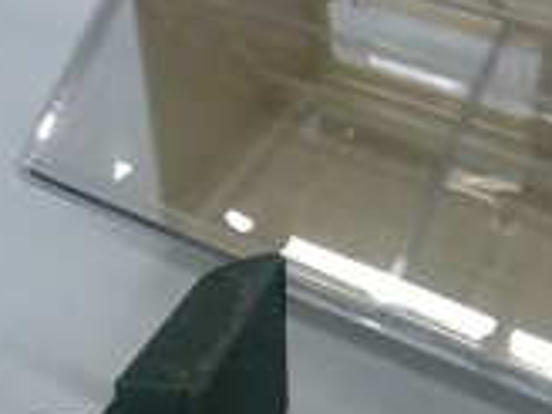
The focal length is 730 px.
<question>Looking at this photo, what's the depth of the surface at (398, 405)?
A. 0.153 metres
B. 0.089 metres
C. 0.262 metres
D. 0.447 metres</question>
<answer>C. 0.262 metres</answer>
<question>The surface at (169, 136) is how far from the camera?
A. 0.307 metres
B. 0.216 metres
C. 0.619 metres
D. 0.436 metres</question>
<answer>A. 0.307 metres</answer>
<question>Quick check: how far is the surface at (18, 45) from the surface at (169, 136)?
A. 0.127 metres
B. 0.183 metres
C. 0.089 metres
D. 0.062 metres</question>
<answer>B. 0.183 metres</answer>
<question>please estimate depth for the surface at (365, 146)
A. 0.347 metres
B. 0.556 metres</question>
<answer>A. 0.347 metres</answer>
